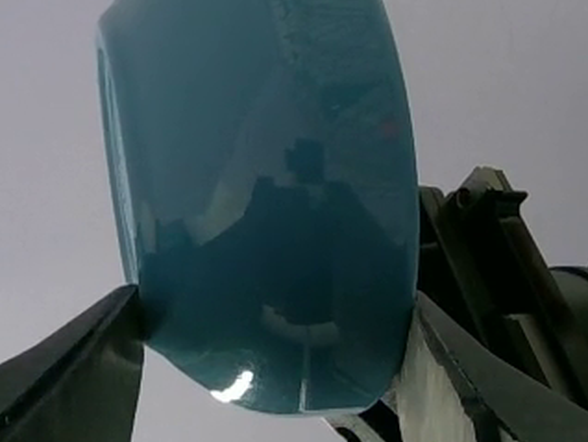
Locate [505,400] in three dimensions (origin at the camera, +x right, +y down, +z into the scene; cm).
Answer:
(2.5, 2.1, 8.7)

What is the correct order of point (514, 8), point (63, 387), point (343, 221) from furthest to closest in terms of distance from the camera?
point (514, 8), point (343, 221), point (63, 387)

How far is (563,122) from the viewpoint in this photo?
0.733 metres

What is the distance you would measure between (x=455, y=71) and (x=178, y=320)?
2.122 ft

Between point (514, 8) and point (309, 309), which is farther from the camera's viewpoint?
point (514, 8)

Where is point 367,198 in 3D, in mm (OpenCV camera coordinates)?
(12, -4, 117)

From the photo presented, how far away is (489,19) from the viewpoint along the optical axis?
71.7cm

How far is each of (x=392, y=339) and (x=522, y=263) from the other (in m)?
0.096

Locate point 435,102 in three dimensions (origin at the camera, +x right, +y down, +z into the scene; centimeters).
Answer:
(14.3, -12.0, 73.3)

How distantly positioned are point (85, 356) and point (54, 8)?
27.15 inches

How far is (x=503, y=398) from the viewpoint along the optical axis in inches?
3.43

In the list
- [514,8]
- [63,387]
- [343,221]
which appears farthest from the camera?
[514,8]

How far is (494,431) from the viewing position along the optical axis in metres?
0.077

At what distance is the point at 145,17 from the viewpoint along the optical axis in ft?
0.413

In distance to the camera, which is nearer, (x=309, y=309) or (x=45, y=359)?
(x=45, y=359)

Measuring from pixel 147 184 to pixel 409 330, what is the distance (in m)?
0.052

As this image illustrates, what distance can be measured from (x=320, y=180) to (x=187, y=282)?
30mm

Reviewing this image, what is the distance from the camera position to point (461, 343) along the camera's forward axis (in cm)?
11.0

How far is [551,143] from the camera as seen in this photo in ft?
2.419

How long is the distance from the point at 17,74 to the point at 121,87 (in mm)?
666

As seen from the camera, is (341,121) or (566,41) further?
(566,41)

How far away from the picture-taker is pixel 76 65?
0.729 m

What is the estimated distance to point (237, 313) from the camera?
4.91 inches
